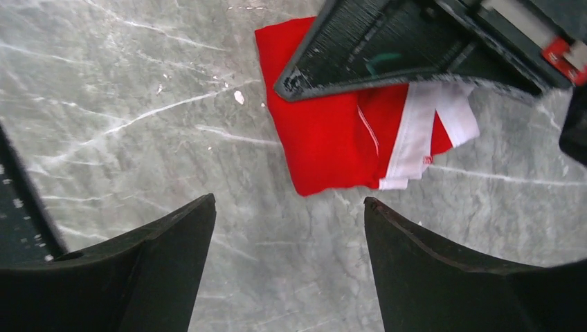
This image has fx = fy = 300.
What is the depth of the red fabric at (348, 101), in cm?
18.5
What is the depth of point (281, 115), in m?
0.173
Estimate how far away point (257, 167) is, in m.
0.204
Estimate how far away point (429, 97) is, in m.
0.187
